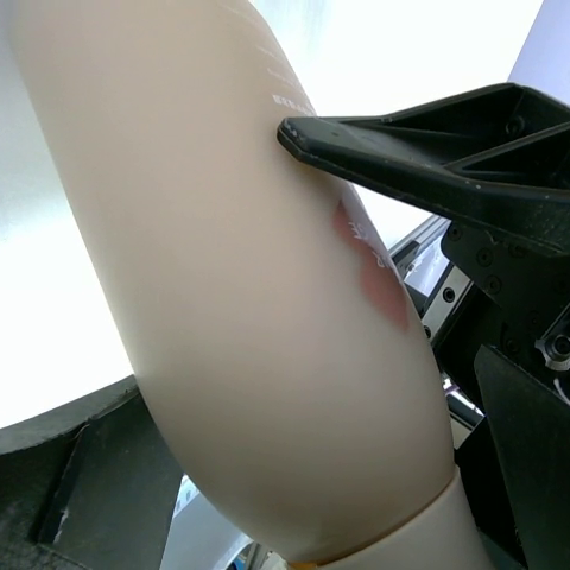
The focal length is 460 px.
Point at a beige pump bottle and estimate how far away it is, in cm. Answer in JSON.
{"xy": [274, 341], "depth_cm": 8.8}
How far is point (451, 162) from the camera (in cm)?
11.7
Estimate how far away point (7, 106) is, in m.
0.120
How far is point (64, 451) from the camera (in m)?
0.073
